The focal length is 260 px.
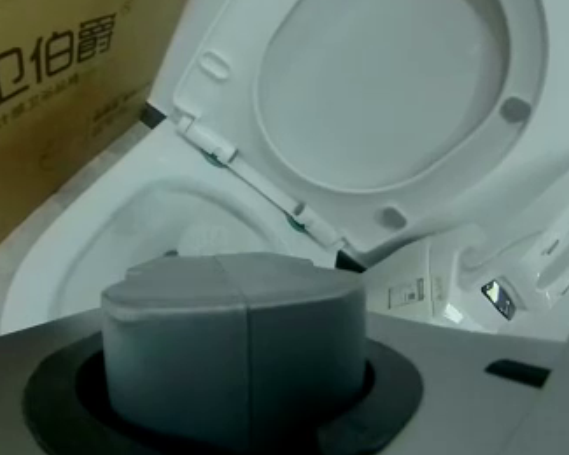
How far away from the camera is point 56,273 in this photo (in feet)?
0.651

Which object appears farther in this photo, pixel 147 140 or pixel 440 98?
pixel 147 140

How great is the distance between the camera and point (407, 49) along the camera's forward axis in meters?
0.234

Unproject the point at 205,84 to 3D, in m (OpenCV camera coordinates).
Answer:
(-0.090, -0.170, 0.274)

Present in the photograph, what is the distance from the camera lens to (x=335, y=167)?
0.339 m

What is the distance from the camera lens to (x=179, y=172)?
33.3cm

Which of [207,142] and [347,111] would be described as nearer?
[347,111]

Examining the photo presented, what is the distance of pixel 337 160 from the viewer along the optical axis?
0.333 m

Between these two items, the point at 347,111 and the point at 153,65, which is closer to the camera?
the point at 347,111

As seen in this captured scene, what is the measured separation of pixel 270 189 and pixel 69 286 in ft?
0.967

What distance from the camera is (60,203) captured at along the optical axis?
1.661 feet

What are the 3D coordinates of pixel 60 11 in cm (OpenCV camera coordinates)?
(-26.1, -25.2, 17.3)

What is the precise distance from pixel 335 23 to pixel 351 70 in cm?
5.3

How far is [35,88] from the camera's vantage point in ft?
0.746

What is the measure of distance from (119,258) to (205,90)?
275mm

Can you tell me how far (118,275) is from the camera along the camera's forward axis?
360mm

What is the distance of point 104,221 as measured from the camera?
0.248 metres

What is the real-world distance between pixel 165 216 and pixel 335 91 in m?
0.305

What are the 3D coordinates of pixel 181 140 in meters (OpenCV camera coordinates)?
(-0.146, -0.122, 0.344)

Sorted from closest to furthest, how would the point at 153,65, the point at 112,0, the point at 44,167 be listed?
the point at 112,0 → the point at 44,167 → the point at 153,65

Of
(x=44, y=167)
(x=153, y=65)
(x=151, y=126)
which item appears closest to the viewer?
(x=44, y=167)

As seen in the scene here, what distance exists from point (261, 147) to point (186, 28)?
1.446 feet

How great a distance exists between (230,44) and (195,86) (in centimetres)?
7.2
